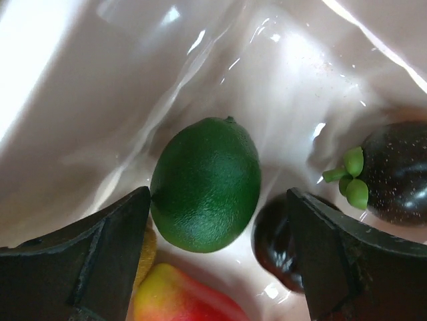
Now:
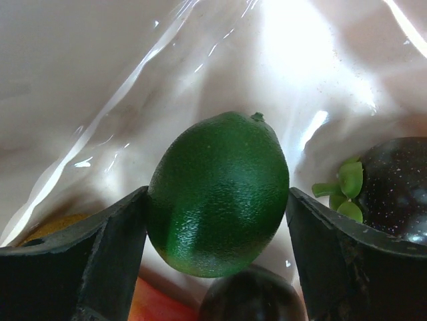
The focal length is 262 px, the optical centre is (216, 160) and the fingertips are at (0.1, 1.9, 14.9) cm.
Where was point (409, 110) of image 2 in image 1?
[393, 104]
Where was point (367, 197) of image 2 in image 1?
[369, 170]
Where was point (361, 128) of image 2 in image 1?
[358, 122]
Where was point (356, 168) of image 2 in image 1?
[357, 151]
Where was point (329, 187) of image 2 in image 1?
[338, 171]
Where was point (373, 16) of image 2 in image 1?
[348, 34]
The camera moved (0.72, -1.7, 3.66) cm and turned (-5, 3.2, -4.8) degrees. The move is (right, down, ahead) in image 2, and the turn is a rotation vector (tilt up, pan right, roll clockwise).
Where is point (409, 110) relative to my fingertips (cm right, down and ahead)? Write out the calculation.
In image 1: (393, 104)
Lens distortion: small
Without the rotation = (393, 104) rotated by (5, -3.2, 4.8) degrees = (381, 96)
Parallax in x = 381 − 409 = -28 px
Pixels from centre = 381 − 216 = 165 px
Depth = (focal length × move right − pixels from centre × move ahead) / parallax = (262 × 0.72 − 165 × 3.66) / (-28) = (188.64 − 603.9) / (-28) = -415.26 / (-28) = 14.8 cm
Right of the camera ≈ 11.1 cm
Down from the camera ≈ -2.9 cm
From the fingertips = (right, down, depth) − fingertips = (11.1, -2.9, 14.8) − (0.1, 1.9, 14.9) = (11.0, -4.8, -0.1) cm
Would the fingertips close on that exact spot? no
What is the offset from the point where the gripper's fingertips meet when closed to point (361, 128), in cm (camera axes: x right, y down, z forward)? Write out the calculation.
In image 1: (358, 122)
Lens distortion: small
Without the rotation = (358, 122) rotated by (5, -3.2, 4.8) degrees = (345, 111)
Parallax in y = 111 − 128 = -17 px
Pixels from centre = 111 − 160 = -49 px
Depth = (focal length × move down − pixels from centre × move ahead) / parallax = (262 × (-1.7) − (-49) × 3.66) / (-17) = (-445.4 − (-179.34)) / (-17) = -266.06 / (-17) = 15.7 cm
Right of the camera = (x − centre x) × depth / focal length = (361 − 216) × 15.7 / 262 = 8.7 cm
Down from the camera = (y − centre y) × depth / focal length = (128 − 160) × 15.7 / 262 = -1.9 cm
From the fingertips = (right, down, depth) − fingertips = (8.7, -1.9, 15.7) − (0.1, 1.9, 14.9) = (8.6, -3.8, 0.8) cm
Would the fingertips close on that exact spot? no
